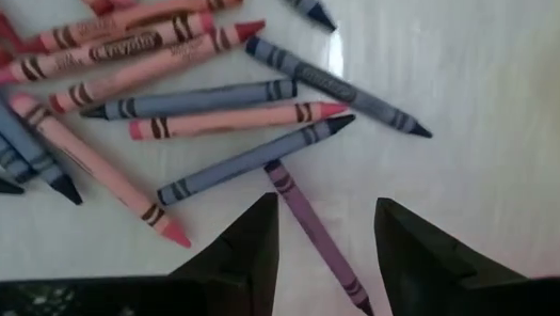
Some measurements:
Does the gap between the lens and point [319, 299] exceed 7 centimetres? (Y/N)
Y
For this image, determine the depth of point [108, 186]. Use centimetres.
12.7
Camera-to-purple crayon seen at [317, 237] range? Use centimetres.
13.9
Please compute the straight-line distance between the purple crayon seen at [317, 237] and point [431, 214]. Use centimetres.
5.2
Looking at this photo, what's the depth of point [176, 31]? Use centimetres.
12.6
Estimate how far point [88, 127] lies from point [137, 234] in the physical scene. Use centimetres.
4.4
